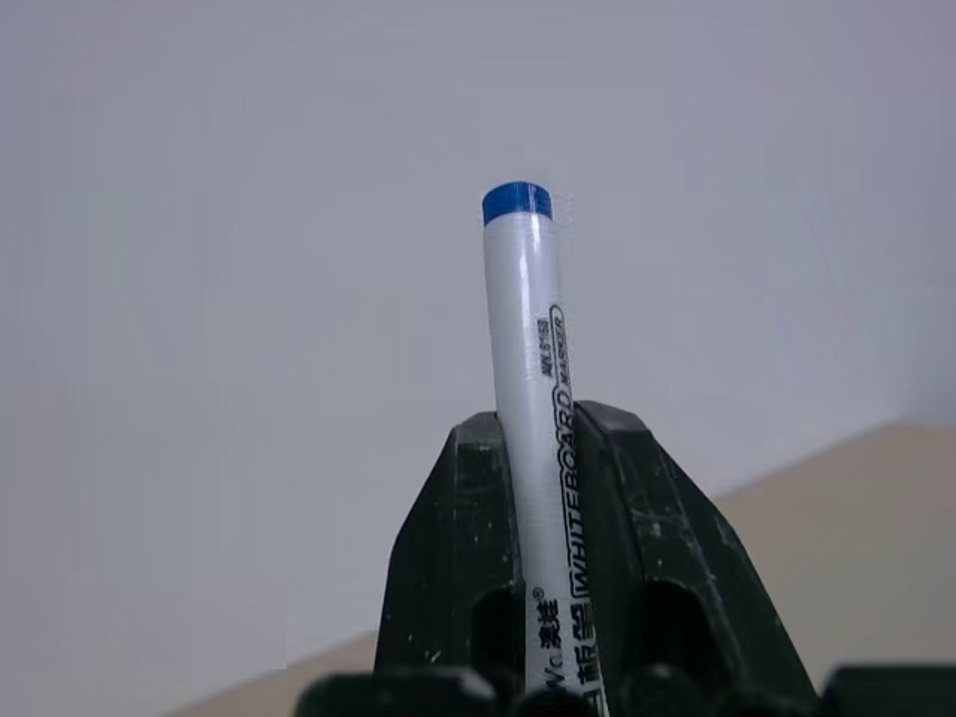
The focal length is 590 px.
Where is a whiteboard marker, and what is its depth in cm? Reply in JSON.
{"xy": [523, 277], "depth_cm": 10.1}
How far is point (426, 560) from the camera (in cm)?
6.4
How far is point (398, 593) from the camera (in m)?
0.063
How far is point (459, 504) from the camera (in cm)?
6.8
